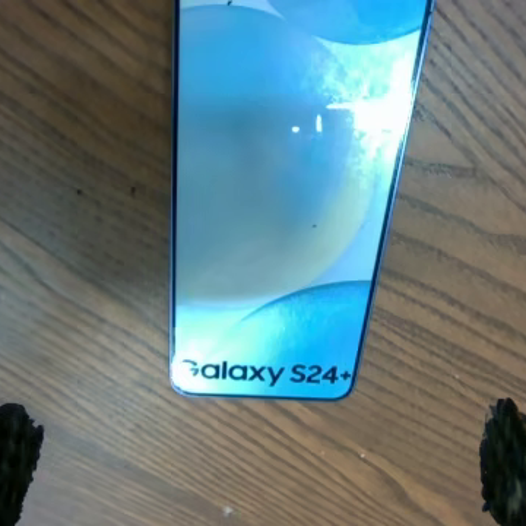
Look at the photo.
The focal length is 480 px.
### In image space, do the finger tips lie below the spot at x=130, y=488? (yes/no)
No.

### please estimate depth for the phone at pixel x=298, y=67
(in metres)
I'd say 0.142 m.

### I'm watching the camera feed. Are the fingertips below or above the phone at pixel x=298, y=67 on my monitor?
In the photo, the fingertips are below the phone at pixel x=298, y=67.

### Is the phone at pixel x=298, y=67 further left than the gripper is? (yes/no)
no

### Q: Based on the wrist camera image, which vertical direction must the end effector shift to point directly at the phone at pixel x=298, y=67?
Shift up, then it points at the phone at pixel x=298, y=67.

